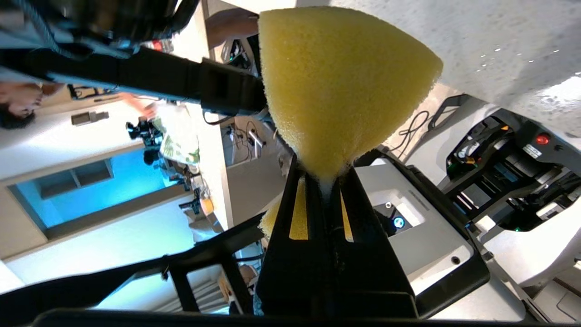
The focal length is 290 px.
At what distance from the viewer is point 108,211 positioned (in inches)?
131.05

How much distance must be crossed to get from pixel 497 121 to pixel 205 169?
4.664ft

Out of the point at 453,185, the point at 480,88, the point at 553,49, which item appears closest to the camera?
the point at 553,49

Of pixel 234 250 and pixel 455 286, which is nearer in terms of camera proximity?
pixel 234 250

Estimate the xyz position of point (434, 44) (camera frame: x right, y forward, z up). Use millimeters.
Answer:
(163, 333, 137)

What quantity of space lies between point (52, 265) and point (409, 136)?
3.645m

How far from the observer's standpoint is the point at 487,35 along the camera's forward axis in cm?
28.5

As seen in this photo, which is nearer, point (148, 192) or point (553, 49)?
point (553, 49)

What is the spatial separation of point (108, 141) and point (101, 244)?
116.1 cm

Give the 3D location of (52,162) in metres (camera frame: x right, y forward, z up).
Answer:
(-2.144, 2.633, 0.017)

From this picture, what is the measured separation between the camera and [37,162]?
8.447 ft

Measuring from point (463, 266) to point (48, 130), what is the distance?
332.5cm

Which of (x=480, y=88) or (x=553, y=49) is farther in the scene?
(x=480, y=88)

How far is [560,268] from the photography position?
0.857m

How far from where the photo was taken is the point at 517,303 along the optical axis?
0.355m

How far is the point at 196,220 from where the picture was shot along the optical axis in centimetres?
336.3

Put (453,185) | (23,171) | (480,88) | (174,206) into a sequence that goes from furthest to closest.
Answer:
(174,206), (23,171), (453,185), (480,88)

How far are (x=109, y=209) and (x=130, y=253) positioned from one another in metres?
0.563

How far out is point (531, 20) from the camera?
253 mm

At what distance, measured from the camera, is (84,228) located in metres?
3.117

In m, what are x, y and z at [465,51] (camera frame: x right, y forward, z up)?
(0.184, 0.307, 0.118)

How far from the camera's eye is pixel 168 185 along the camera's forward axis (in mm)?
3705

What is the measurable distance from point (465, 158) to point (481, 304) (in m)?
0.734
